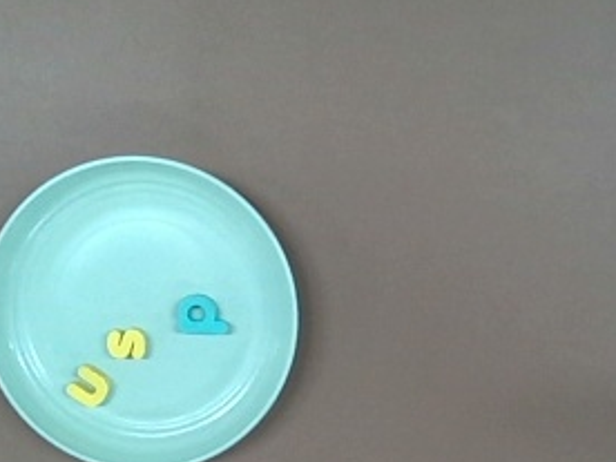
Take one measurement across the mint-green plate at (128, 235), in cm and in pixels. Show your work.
Actual span: about 19.8 cm
Opposite edges: (71, 451), (209, 175)
Span in the image = sqrt((209 - 71)^2 + (451 - 175)^2) = 309 px
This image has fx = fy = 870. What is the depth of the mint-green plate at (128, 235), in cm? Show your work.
Depth = focal length * actual span / span in the image = 870 * 19.8 / 309 = 55.7 cm
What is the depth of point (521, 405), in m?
0.57
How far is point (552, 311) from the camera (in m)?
0.56
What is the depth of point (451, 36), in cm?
53.2
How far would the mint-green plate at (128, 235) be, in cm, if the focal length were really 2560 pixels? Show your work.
Depth = focal length * actual span / span in the image = 2560 * 19.8 / 309 = 164.0 cm
